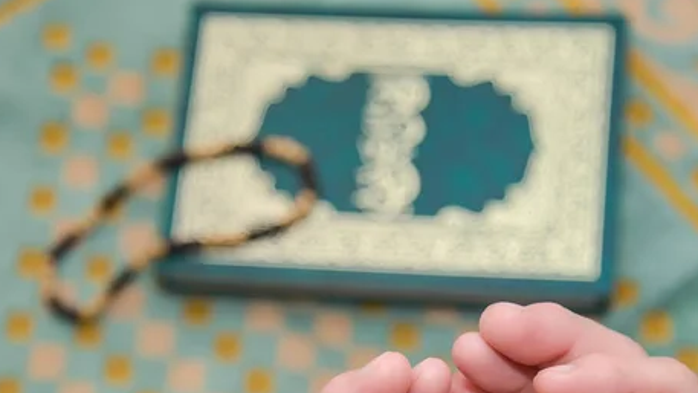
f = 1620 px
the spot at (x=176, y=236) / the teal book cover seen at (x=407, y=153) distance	10.9 cm.
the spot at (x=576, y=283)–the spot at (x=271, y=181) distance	14.6 cm.
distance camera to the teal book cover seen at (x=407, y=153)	72.3 cm.
